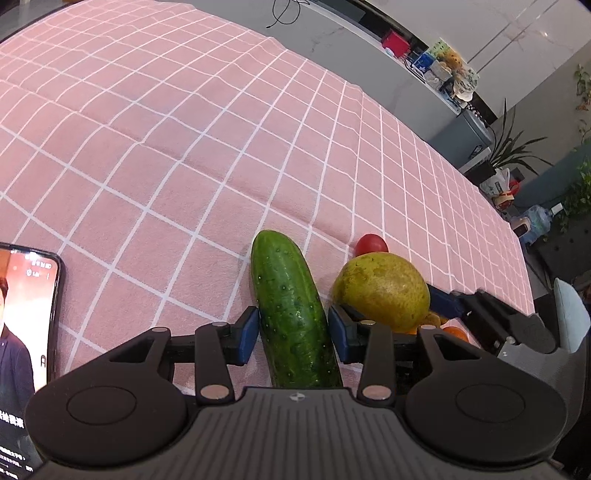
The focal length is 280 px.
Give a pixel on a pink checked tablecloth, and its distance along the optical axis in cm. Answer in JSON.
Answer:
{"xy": [184, 148], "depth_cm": 19.7}

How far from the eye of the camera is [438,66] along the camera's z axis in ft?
4.04

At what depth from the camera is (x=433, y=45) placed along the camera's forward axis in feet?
3.95

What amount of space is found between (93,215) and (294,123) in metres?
0.22

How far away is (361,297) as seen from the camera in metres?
0.16

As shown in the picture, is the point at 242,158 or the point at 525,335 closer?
the point at 525,335

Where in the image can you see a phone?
[25, 332]

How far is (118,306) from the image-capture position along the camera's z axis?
0.432 feet

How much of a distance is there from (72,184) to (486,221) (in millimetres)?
625

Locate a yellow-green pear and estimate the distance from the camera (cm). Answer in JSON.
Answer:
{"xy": [382, 289], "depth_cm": 16.0}

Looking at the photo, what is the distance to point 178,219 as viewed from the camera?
17.1 centimetres

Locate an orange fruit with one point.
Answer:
(456,332)

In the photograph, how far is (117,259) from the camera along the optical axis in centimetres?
14.2

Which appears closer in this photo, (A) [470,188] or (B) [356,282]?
(B) [356,282]

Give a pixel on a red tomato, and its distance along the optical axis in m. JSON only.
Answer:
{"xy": [371, 243], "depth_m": 0.218}

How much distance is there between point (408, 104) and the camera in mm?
1371

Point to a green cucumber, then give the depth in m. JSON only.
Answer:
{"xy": [292, 313], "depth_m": 0.130}

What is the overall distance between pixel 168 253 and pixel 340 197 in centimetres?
16.3

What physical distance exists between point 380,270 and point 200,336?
11.6 cm

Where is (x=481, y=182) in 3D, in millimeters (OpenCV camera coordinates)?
(1379, -475, 1692)

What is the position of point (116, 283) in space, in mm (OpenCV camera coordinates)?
(-106, 22, 136)

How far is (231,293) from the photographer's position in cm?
17.0

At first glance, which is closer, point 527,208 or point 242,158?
point 242,158
